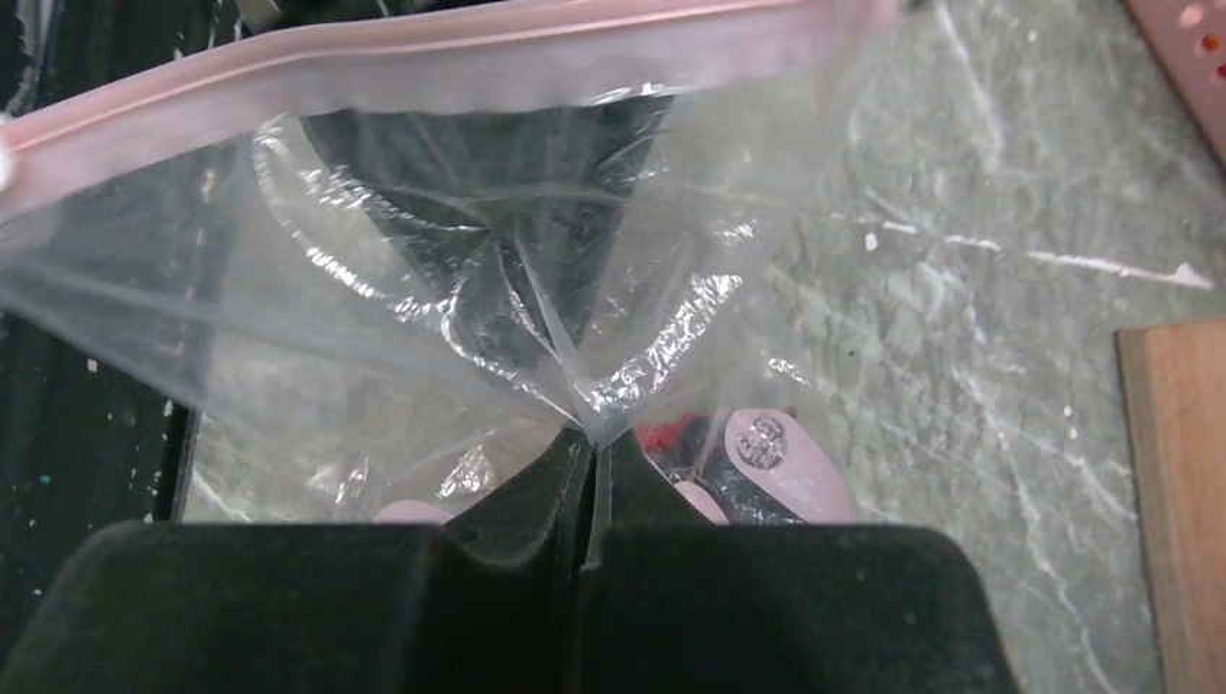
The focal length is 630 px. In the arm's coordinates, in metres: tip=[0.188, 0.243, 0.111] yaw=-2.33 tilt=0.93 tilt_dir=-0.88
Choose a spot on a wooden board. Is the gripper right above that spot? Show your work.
Wooden board: at (1173, 354)
Spot straight below the gripper: (572, 404)
Offset right in the image ≈ 0.267 m
Offset up in the image ≈ 0.019 m
Image right, in the arm's axes = (cos(yaw), sin(yaw)) = (cos(-2.33), sin(-2.33)) = (-0.688, -0.725)
Image up, in the arm's axes = (-sin(yaw), cos(yaw)) = (0.725, -0.688)
Move = offset right · image right + offset up · image up = 0.267 · (-0.688, -0.725) + 0.019 · (0.725, -0.688) = (-0.170, -0.207) m
Target = tip + move = (0.188, 0.243) + (-0.170, -0.207) = (0.018, 0.036) m
Distance to move = √((-0.170)² + (-0.207)²) = 0.268 m
Lined up (within 0.02 m)? 0.268 ≥ 0.02, so no
